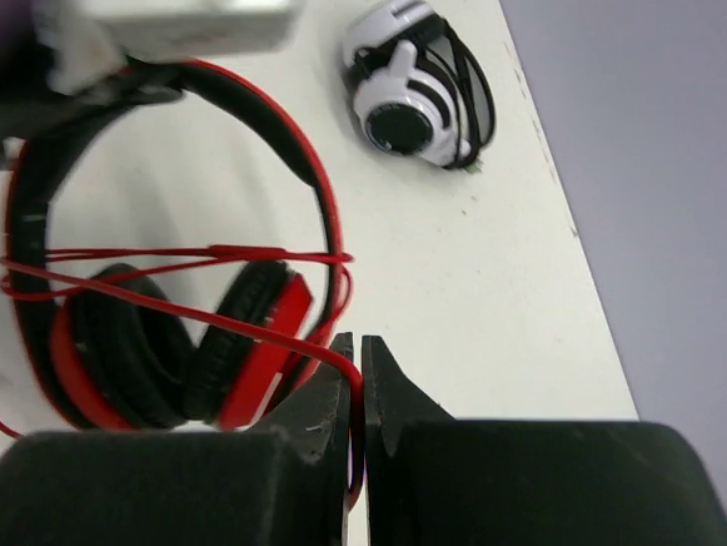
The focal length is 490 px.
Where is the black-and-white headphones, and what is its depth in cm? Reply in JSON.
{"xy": [411, 98], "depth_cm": 42.9}
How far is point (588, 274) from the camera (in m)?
0.687
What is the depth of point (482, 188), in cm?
59.1
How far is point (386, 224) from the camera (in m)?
0.500
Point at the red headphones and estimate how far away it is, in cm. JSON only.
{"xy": [113, 357], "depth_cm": 22.9}
